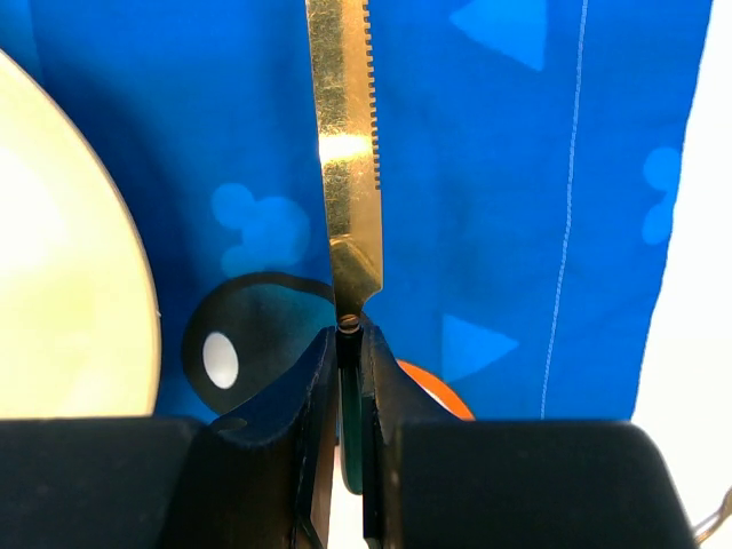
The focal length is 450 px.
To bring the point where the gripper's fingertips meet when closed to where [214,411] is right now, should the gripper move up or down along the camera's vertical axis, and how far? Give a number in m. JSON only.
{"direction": "down", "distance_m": 0.032}

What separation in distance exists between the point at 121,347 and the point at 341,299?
79mm

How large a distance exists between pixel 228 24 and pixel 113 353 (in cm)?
11.4

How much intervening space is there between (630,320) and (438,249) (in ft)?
0.30

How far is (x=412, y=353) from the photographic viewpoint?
7.16 inches

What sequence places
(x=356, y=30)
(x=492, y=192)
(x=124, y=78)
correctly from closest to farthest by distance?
(x=356, y=30) < (x=124, y=78) < (x=492, y=192)

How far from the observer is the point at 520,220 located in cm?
16.8

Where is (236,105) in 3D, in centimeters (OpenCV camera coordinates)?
(-4.2, -5.4, 14.2)

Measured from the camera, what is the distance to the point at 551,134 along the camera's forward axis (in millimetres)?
159

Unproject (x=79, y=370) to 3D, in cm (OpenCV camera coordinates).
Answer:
(-10.3, 3.3, 16.0)

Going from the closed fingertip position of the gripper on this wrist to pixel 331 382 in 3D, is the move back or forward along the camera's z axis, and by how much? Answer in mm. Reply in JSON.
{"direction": "back", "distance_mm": 53}

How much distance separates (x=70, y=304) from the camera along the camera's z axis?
152mm

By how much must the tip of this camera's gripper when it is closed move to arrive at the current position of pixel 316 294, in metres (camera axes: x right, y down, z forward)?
(-0.014, -0.013, 0.018)

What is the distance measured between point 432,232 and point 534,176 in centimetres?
4.2

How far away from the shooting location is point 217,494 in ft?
0.11

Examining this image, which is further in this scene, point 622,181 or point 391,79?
point 622,181

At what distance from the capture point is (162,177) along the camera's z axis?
0.15 m

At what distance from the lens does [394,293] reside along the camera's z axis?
0.17 m

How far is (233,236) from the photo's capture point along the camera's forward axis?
0.511ft

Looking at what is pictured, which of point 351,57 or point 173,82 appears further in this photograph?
point 173,82

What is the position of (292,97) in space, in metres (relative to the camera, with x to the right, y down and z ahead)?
(-0.024, -0.057, 0.144)

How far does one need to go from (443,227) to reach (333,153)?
0.06 metres

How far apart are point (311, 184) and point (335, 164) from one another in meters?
0.03

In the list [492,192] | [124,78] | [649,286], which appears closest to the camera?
[124,78]

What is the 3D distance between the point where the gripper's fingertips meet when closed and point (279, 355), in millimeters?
39

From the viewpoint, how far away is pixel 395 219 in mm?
162

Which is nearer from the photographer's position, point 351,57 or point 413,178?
point 351,57
